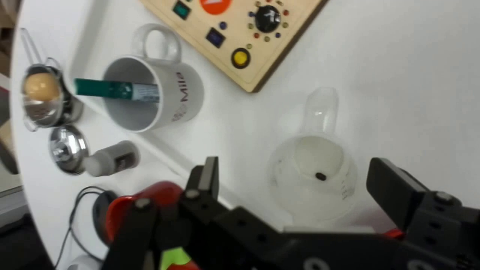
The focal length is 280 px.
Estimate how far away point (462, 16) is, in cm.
26.0
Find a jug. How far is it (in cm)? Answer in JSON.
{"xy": [315, 191], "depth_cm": 33.6}
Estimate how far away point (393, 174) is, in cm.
13.4
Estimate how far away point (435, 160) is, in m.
0.29
